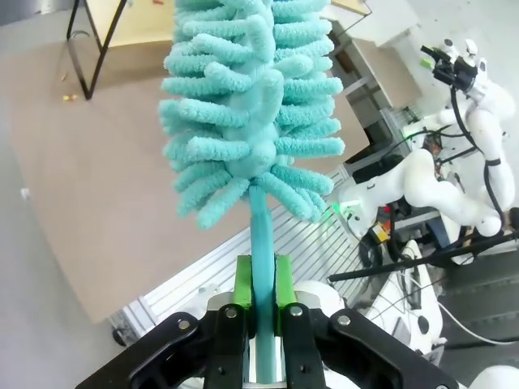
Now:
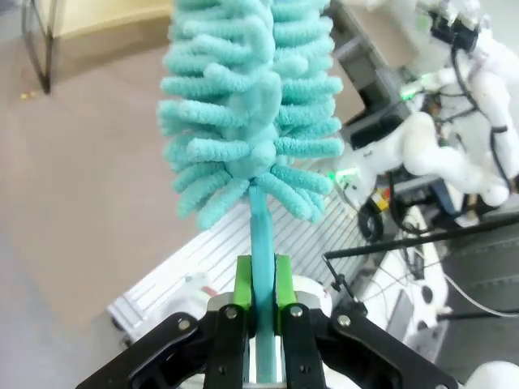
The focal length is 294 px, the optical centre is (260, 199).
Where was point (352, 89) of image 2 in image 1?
[358, 125]
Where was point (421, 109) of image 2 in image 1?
[421, 148]
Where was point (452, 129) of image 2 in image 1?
[451, 169]
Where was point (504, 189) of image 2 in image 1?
[498, 220]
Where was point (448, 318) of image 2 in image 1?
[444, 346]
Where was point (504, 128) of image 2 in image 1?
[498, 161]
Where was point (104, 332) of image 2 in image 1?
[102, 344]
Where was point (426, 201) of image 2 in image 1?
[423, 239]
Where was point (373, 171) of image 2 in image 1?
[375, 203]
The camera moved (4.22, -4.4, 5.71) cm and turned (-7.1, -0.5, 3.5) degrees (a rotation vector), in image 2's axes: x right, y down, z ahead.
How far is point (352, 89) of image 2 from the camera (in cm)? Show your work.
In image 1: (358, 125)
Lens distortion: too large to triangulate
Estimated depth ≈ 109.2 cm
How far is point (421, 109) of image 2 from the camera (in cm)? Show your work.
In image 1: (421, 148)
Lens distortion: too large to triangulate
Estimated depth ≈ 186.2 cm
